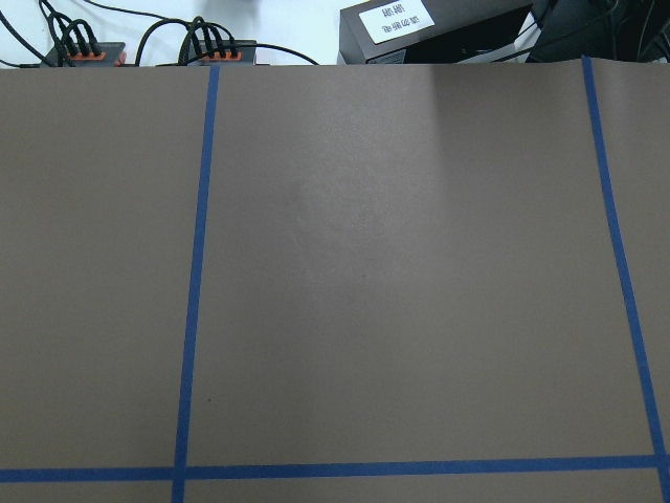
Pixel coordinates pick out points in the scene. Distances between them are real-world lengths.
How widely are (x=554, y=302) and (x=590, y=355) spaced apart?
0.055m

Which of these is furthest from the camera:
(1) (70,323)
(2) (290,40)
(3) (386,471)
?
(2) (290,40)

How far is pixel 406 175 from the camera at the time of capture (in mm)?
479

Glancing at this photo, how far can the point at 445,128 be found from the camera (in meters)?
0.496

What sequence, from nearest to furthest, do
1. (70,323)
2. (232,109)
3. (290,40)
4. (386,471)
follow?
(386,471) → (70,323) → (232,109) → (290,40)

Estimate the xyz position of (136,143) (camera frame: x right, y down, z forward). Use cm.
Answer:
(-20.1, -10.8, 48.8)

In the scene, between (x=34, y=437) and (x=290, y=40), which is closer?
(x=34, y=437)

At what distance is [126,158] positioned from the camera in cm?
48.2

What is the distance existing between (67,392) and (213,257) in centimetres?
16.8

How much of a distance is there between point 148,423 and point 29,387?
0.359 feet

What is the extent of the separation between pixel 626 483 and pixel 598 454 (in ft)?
0.099

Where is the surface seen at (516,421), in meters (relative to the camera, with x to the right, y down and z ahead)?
(0.154, 0.146, 0.409)

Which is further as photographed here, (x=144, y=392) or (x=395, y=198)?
(x=395, y=198)

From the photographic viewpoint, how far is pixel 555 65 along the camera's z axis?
0.519 metres

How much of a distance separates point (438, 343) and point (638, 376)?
17.6cm

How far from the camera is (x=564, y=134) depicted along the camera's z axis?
49.5 cm

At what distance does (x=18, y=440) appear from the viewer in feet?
1.315

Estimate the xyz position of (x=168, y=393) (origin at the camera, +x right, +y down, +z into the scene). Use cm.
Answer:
(-14.3, 12.3, 41.4)

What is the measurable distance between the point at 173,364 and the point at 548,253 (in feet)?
1.172

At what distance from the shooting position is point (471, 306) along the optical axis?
439 mm

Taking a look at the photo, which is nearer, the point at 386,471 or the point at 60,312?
the point at 386,471

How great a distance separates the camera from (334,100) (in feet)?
1.657

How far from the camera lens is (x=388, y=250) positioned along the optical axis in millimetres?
455
